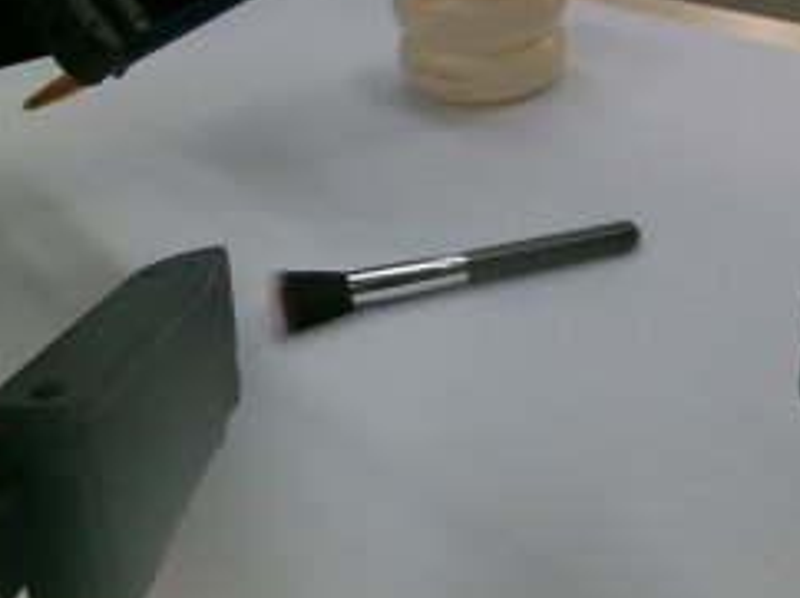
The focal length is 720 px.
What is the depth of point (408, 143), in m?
0.39
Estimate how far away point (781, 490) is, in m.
0.20
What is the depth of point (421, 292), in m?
0.28
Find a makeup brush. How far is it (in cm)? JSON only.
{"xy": [322, 295], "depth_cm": 27.0}
